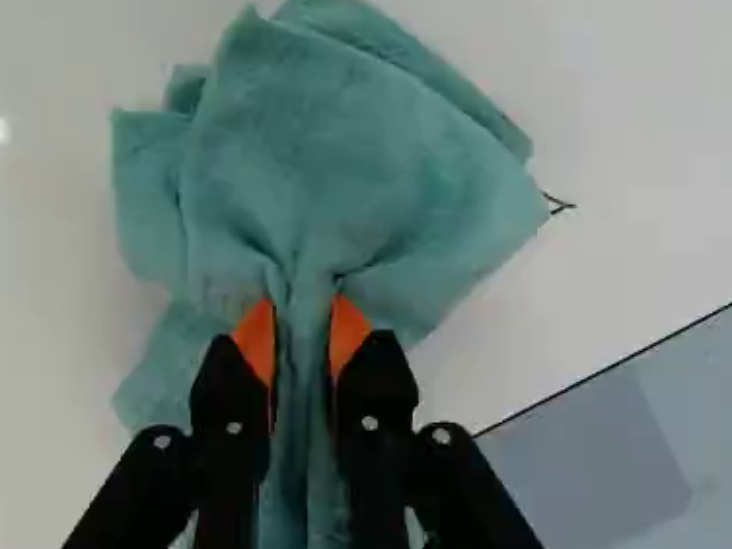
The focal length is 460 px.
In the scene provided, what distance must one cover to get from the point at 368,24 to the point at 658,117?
0.15 meters

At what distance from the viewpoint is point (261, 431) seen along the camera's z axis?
0.13 meters

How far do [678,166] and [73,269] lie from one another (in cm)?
30.0

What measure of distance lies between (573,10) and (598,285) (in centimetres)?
13.2

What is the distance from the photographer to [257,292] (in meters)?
0.18

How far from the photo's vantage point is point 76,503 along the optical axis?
233 mm

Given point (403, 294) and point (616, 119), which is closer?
point (403, 294)

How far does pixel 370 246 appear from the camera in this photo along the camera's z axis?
17.0 cm

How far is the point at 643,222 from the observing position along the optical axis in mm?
246

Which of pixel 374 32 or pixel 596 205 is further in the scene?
pixel 596 205

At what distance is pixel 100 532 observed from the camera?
0.319 feet

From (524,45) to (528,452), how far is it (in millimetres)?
1063

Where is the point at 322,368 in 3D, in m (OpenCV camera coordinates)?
(-0.015, 0.031, 0.157)

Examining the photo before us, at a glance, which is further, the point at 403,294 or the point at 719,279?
the point at 719,279

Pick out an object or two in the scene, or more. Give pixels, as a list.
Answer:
- green towel (343,162)

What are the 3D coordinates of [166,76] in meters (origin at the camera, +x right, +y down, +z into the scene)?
(-0.095, -0.094, 0.203)

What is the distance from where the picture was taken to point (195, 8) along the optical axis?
0.655 ft

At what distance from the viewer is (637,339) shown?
0.26 meters
